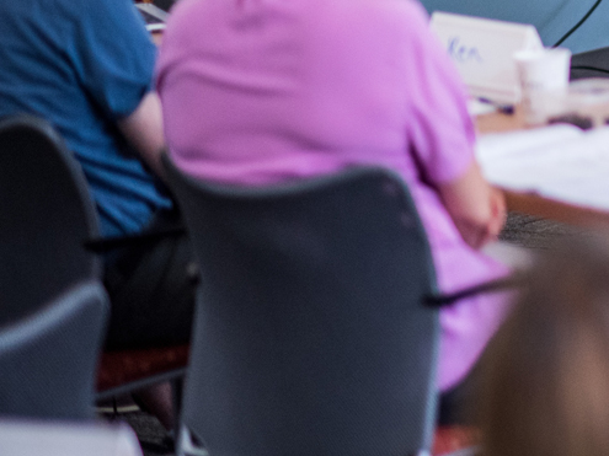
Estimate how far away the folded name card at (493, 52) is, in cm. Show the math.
Endpoints: (437, 37), (540, 37)
True span ≈ 15.7 cm
Span in the image = 540 − 437 = 103 px
Focal length ≈ 4210 px
Distance = focal length × true span / span in the image = 4210 × 15.7 / 103 = 641.7 cm
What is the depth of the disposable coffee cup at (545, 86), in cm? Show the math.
Endpoints: (540, 47), (540, 124)
True span ≈ 11.3 cm
Span in the image = 124 − 47 = 77 px
Distance = focal length × true span / span in the image = 4210 × 11.3 / 77 = 617.8 cm
